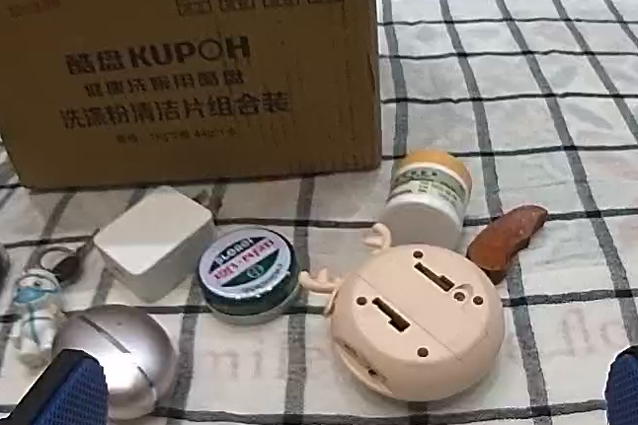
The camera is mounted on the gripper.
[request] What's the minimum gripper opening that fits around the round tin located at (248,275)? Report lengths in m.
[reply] Looks like 0.05 m.
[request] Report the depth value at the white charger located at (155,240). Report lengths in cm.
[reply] The white charger located at (155,240) sits about 29 cm away.
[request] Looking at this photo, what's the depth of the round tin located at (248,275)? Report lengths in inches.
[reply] It's roughly 11 in from the lens.
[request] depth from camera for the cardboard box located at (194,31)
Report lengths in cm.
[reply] About 28 cm.
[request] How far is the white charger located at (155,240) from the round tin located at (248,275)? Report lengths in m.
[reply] It's about 0.05 m.
